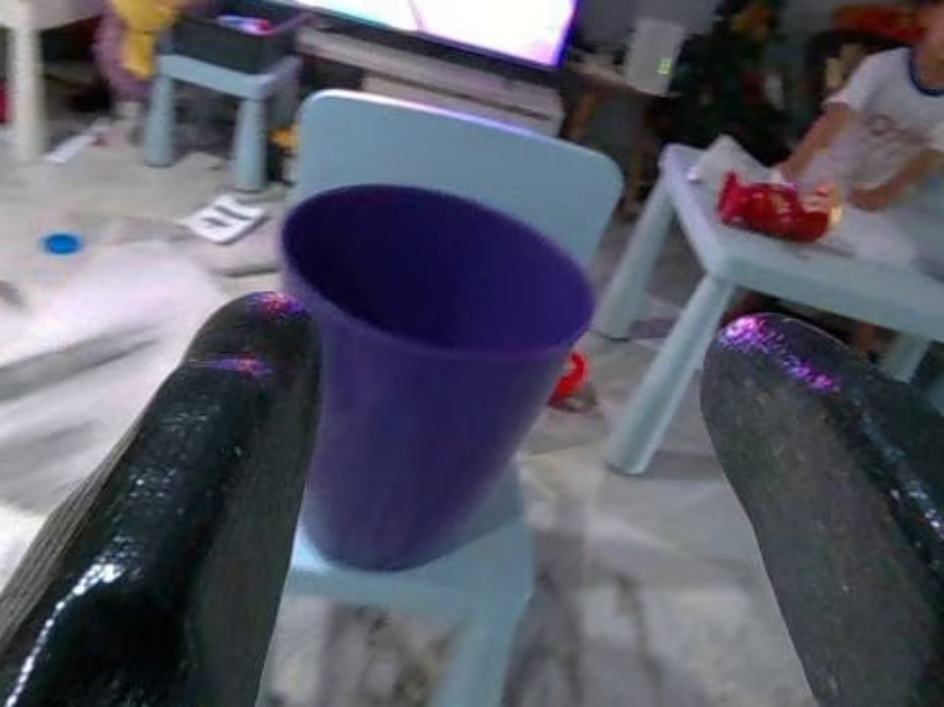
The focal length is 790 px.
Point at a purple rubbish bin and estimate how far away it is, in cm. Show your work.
Position in the image: (451, 313)
Opposite edges: (430, 190), (457, 531)
Size in the image = sqrt((457 - 430)^2 + (531 - 190)^2) = 342 px
Actual size: about 33.2 cm
Distance = focal length * actual size / size in the image = 790 * 33.2 / 342 = 76.7 cm
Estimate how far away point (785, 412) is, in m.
0.084
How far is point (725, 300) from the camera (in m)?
1.208
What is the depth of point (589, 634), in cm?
107.7
